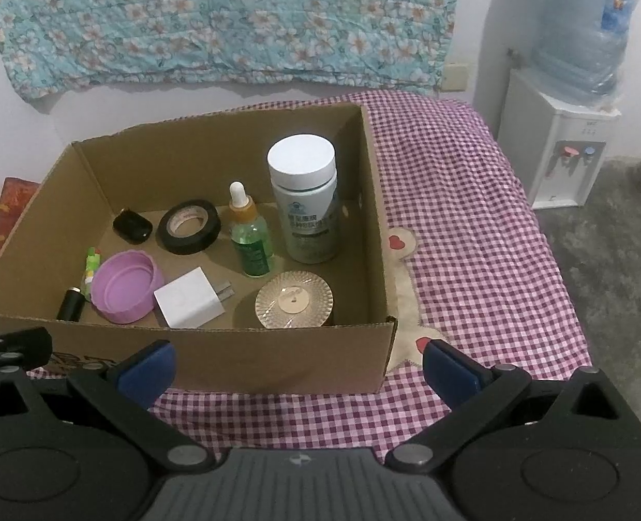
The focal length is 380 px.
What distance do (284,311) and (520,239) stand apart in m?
0.244

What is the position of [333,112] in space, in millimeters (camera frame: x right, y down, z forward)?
(12, -127, 317)

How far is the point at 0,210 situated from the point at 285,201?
0.786 metres

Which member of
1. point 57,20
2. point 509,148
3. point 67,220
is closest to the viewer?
point 67,220

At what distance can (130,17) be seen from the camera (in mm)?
729

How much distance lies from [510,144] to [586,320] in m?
0.530

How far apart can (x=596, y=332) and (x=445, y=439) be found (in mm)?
955

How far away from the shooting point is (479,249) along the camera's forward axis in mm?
348

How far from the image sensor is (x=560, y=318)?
0.960 ft

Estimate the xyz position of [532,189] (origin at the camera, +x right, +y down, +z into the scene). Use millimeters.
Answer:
(582, -190, 945)

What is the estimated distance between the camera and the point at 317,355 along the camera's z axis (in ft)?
0.709

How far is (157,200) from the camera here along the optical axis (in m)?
0.394

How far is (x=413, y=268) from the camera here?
0.341 metres

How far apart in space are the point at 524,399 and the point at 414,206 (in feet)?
1.064

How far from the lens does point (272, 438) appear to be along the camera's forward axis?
0.835ft

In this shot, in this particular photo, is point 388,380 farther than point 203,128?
No

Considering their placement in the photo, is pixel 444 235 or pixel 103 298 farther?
pixel 444 235

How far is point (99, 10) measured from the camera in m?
0.693

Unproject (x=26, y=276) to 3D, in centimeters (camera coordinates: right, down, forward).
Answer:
(-25.3, 1.5, 26.6)

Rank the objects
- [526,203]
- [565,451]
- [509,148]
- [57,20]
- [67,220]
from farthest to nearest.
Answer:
[509,148] > [57,20] > [526,203] > [67,220] > [565,451]

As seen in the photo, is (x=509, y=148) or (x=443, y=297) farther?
(x=509, y=148)

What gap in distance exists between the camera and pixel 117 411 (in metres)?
0.065

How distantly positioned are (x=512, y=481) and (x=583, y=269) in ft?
3.473
